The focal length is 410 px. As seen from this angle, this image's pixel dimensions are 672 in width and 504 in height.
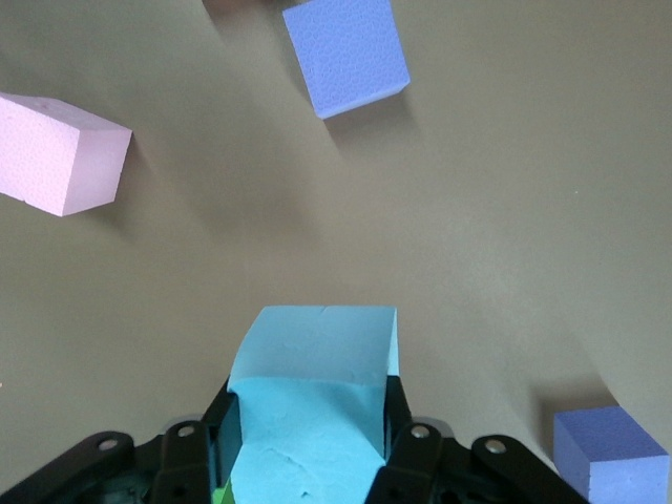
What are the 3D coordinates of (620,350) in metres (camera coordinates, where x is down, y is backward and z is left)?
(0.082, -0.352, -0.245)

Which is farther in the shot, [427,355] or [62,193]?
[427,355]

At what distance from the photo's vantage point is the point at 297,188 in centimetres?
31.9

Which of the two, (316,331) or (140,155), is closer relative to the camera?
(316,331)

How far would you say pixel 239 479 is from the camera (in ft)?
0.48

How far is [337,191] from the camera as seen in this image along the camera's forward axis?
1.048 ft

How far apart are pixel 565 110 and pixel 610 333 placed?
0.19 meters

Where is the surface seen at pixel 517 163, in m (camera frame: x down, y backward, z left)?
(-0.071, -0.309, -0.136)

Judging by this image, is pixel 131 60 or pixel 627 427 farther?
pixel 627 427

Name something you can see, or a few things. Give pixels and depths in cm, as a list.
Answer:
- light blue block [311,403]: 13.1 cm

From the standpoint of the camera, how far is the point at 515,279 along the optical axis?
0.34 m

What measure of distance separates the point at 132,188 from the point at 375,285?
0.21 metres

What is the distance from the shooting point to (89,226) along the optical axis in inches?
13.11

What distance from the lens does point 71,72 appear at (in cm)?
30.0

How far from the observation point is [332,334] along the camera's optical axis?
15.5 centimetres

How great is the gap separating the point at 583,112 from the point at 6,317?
1.661ft

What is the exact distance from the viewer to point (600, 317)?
344 mm

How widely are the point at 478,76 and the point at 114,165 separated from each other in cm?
27.7
